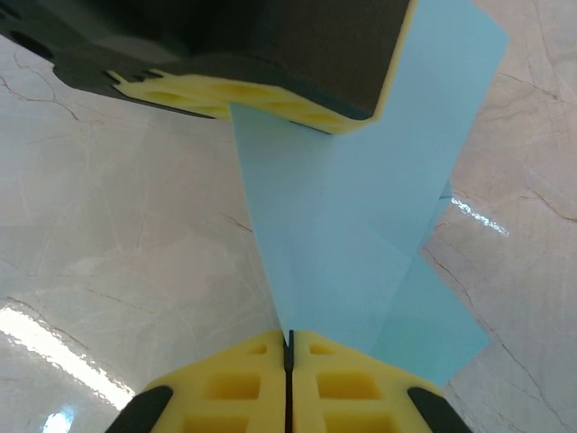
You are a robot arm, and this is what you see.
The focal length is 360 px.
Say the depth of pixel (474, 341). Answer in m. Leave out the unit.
0.127

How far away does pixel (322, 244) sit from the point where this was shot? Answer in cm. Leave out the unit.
12.5

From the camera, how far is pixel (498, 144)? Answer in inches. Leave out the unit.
5.6

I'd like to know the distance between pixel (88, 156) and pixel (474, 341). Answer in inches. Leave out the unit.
6.1

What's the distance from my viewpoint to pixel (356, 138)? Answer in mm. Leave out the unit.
130

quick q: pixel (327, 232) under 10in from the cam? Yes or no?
yes

